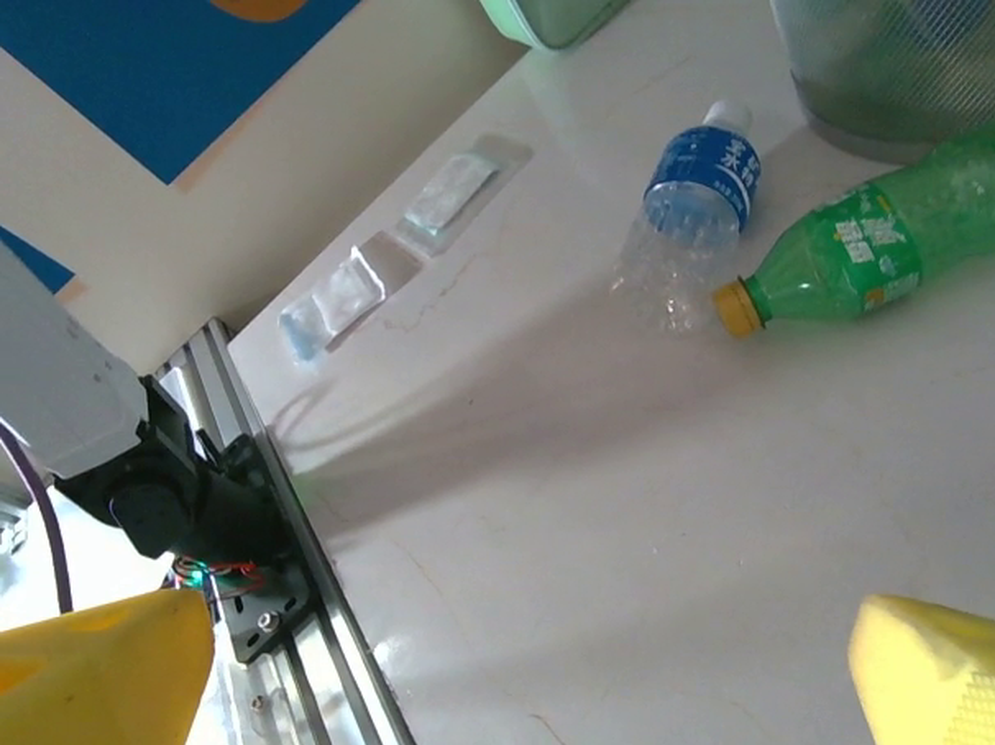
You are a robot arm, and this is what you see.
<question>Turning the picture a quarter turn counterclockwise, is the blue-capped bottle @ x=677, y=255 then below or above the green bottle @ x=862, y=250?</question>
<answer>below</answer>
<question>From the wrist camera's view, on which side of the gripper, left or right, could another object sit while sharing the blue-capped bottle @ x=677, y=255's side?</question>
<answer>right</answer>
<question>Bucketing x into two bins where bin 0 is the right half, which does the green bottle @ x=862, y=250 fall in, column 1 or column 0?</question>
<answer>column 0</answer>
